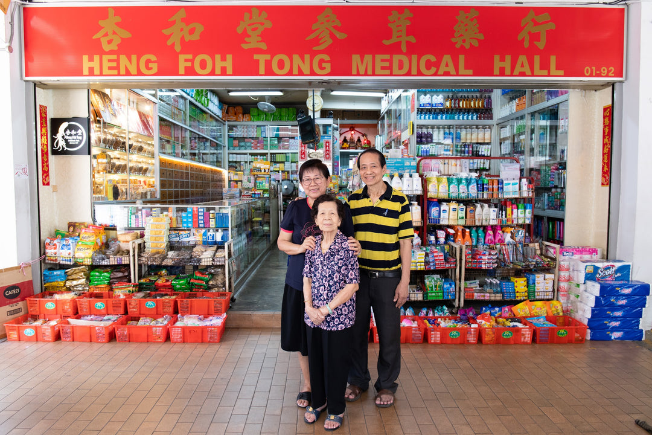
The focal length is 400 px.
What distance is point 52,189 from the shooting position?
4.82m

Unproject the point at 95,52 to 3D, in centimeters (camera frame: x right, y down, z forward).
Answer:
(-242, -173, 419)

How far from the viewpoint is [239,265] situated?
5.84 metres

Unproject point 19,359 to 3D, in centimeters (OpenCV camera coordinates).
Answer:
(-278, 129, 362)

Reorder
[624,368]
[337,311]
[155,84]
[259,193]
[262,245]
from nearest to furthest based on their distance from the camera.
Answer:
[337,311] < [624,368] < [155,84] < [262,245] < [259,193]

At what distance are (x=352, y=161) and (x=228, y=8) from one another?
503 centimetres

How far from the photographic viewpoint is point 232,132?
13.5 m

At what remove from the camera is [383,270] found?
2.92 metres

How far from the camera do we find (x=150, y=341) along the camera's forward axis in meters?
4.07

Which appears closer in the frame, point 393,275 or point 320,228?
point 320,228

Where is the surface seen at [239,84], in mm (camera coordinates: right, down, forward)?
(-939, -1437, 4328)

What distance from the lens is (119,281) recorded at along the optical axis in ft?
15.9

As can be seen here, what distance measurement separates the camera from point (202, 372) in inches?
134

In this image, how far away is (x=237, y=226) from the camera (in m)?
5.62

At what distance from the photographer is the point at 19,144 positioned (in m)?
4.34

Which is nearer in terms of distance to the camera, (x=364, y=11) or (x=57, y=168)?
(x=364, y=11)

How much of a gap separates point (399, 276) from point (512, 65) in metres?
2.73

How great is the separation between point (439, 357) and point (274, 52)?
345cm

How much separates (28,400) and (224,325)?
6.09 feet

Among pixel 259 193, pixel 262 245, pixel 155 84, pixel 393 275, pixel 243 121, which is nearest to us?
pixel 393 275

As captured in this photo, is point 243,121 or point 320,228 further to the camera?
point 243,121

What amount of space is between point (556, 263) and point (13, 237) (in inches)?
239

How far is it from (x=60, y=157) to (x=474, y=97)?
23.1ft
